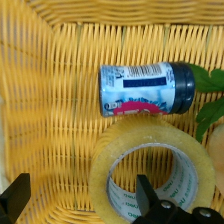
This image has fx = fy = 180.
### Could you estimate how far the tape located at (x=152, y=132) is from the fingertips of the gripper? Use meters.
0.073

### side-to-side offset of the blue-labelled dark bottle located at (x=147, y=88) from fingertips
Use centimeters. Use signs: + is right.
5.2

